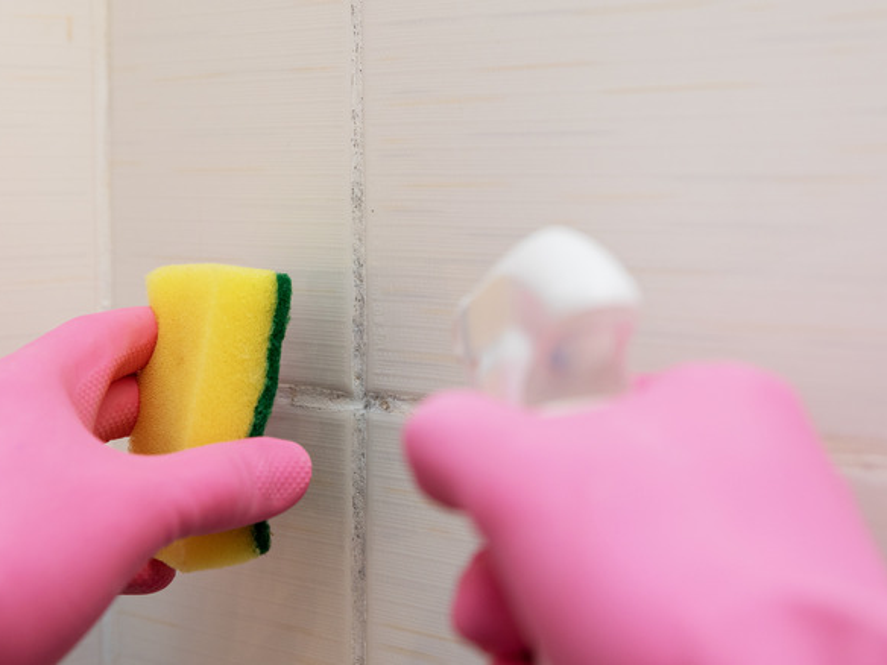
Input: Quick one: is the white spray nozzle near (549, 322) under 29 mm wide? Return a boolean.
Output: False
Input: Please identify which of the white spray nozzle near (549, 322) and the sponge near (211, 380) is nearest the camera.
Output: The white spray nozzle.
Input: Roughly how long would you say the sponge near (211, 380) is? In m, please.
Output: 0.093 m.
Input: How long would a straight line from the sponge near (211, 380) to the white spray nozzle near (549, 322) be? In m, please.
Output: 0.139 m.
